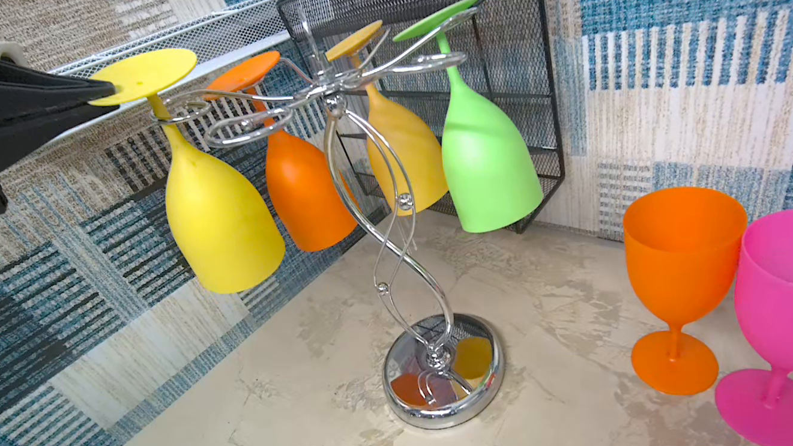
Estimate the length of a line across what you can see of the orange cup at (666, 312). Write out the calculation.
Actual size ~ 18.6 cm
Edge pixels: (652, 387), (692, 187)
Size in the image = sqrt((692 - 652)**2 + (387 - 187)**2) = 204 px
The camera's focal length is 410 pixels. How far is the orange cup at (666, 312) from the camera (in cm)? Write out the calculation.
Depth = focal length * actual size / size in the image = 410 * 18.6 / 204 = 37.4 cm
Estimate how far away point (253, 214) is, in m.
0.345
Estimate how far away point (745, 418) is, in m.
0.355
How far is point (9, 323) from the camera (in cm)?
50.8
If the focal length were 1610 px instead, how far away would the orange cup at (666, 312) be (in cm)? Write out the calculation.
Depth = focal length * actual size / size in the image = 1610 * 18.6 / 204 = 146.8 cm
